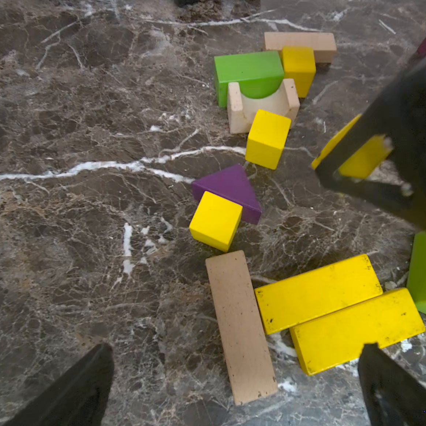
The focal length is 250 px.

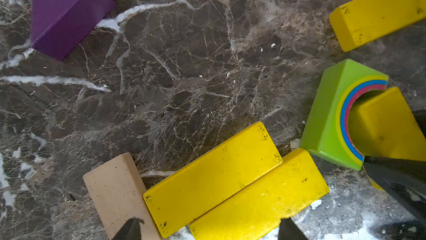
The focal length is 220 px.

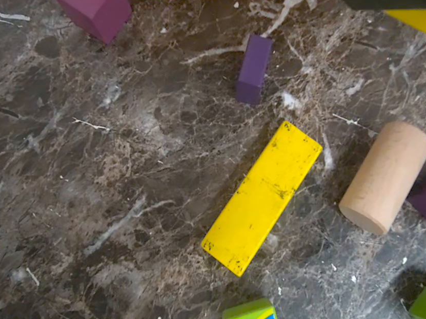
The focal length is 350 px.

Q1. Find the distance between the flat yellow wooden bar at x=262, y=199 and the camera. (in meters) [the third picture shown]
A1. 0.207

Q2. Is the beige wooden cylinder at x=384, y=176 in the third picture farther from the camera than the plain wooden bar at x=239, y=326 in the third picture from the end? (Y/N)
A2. Y.

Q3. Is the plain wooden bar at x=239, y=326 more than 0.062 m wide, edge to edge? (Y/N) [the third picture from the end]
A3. N.

